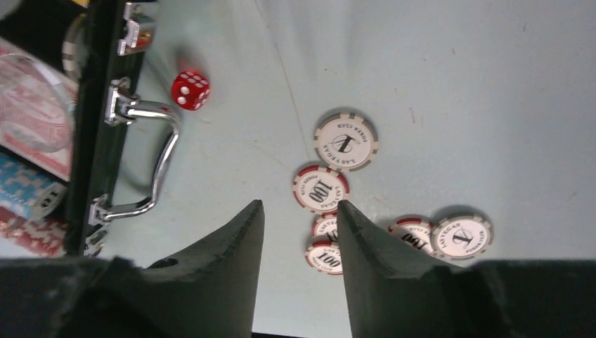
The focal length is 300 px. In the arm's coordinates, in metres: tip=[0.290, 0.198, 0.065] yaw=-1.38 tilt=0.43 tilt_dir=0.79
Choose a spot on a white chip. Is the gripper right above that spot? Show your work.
White chip: at (346, 140)
Where the gripper would land: (322, 152)
Error right in the image ≈ 0.015 m
Error up in the image ≈ 0.010 m
Image right, in the arm's axes = (cos(yaw), sin(yaw)) = (cos(-1.38), sin(-1.38)) = (0.190, -0.982)
Image up, in the arm's axes = (-sin(yaw), cos(yaw)) = (0.982, 0.190)
Move = error right · image right + error up · image up = 0.015 · (0.190, -0.982) + 0.010 · (0.982, 0.190) = (0.013, -0.013) m
Goal = tip + move = (0.290, 0.198) + (0.013, -0.013) = (0.303, 0.185) m
Distance to move = √(0.013² + (-0.013)²) = 0.018 m
Lined up (within 0.02 m)? 0.018 < 0.02, so yes
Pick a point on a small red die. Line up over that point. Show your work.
Small red die: at (191, 88)
Where the gripper would land: (322, 152)
Error right in the image ≈ -0.076 m
Error up in the image ≈ 0.043 m
Image right, in the arm's axes = (cos(yaw), sin(yaw)) = (cos(-1.38), sin(-1.38)) = (0.190, -0.982)
Image up, in the arm's axes = (-sin(yaw), cos(yaw)) = (0.982, 0.190)
Move = error right · image right + error up · image up = -0.076 · (0.190, -0.982) + 0.043 · (0.982, 0.190) = (0.028, 0.083) m
Goal = tip + move = (0.290, 0.198) + (0.028, 0.083) = (0.318, 0.281) m
Distance to move = √(0.028² + 0.083²) = 0.088 m
Lined up to begin with (within 0.02 m)? 0.088 ≥ 0.02, so no
